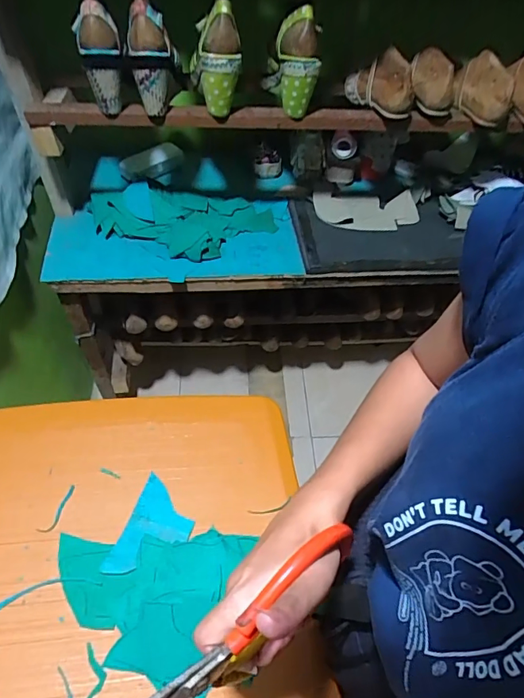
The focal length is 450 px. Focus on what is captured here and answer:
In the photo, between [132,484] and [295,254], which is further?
[295,254]

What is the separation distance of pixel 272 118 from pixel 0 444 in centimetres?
65.8

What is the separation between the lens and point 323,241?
3.185ft

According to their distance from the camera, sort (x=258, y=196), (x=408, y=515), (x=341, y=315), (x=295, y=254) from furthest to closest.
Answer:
(x=341, y=315) → (x=258, y=196) → (x=295, y=254) → (x=408, y=515)

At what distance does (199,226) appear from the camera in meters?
0.901

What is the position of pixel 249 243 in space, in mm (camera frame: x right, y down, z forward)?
(-27, -224, 959)

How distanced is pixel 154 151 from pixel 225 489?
2.508 ft

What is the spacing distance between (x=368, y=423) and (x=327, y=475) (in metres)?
0.065

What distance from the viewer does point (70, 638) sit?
42.8 cm

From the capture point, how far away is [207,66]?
2.322 ft

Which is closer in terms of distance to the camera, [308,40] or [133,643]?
[133,643]

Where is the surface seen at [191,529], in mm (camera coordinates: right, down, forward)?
(-77, 198, 494)

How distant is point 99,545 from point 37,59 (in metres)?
0.709

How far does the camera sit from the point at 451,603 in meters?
0.231

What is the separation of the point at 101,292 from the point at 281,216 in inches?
16.94

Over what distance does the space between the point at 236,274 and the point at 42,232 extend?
423mm

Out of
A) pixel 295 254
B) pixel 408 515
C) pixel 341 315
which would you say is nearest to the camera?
pixel 408 515

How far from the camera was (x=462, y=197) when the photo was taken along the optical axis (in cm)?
107.8

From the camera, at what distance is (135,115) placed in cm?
71.7

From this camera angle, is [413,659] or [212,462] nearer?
[413,659]

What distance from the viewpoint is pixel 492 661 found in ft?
0.688

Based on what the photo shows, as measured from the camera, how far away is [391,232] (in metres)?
1.034

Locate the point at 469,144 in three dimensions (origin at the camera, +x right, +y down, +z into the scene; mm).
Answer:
(584, -574, 1276)
